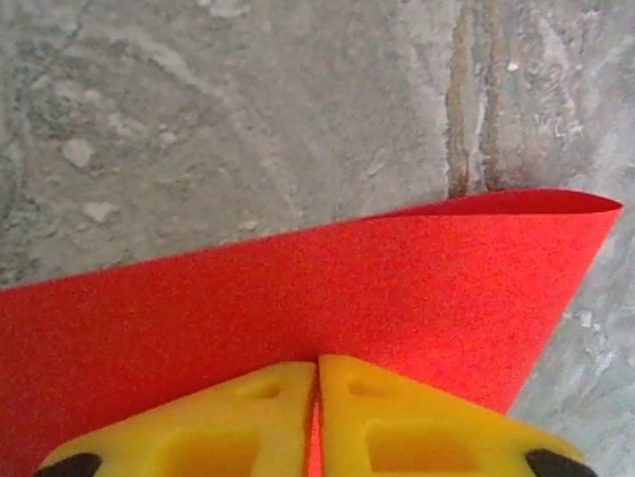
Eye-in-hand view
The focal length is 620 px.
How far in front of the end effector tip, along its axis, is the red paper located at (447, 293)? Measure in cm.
0.9 cm
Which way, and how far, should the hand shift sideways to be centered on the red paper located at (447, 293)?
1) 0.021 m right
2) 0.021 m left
1
